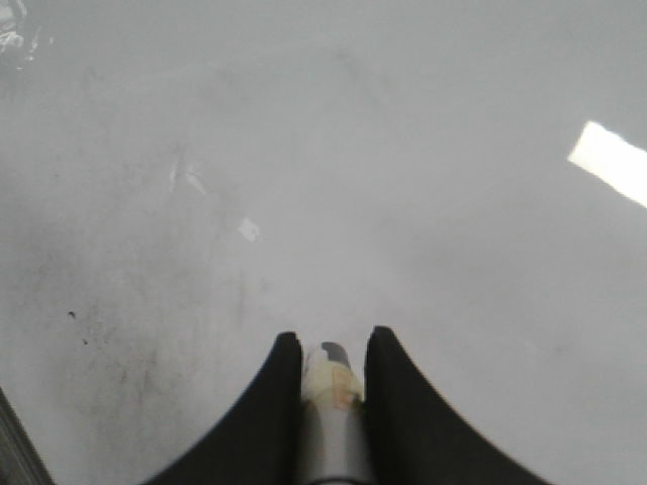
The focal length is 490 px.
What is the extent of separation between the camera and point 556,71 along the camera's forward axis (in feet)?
0.703

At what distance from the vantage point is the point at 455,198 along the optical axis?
21.5 centimetres

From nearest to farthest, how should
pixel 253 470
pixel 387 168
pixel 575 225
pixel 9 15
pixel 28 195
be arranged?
1. pixel 253 470
2. pixel 575 225
3. pixel 387 168
4. pixel 28 195
5. pixel 9 15

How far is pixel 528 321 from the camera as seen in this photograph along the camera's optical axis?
19.6 centimetres

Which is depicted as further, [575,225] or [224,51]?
[224,51]

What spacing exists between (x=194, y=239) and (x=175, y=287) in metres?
0.025

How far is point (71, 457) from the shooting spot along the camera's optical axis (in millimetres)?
241

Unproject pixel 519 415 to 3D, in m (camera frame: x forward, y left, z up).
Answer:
(0.189, -0.073, -0.070)

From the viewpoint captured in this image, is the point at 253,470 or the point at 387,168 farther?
the point at 387,168

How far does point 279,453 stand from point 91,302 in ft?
0.738

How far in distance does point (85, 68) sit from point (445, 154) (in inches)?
8.69

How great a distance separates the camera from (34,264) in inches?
10.87

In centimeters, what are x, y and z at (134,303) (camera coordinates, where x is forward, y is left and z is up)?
(25.2, 9.8, -3.6)

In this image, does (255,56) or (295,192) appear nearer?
(295,192)

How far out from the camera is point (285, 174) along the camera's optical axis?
9.56 inches

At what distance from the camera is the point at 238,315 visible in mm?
234

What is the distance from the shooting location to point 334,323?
0.219 m

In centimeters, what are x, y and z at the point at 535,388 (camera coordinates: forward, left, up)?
(19.0, -7.9, -6.0)

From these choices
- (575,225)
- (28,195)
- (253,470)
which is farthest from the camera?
(28,195)

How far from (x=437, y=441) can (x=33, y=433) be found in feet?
0.834

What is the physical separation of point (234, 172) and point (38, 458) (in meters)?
0.172

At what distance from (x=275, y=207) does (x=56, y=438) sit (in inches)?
6.19

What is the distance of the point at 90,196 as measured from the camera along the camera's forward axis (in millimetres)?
275
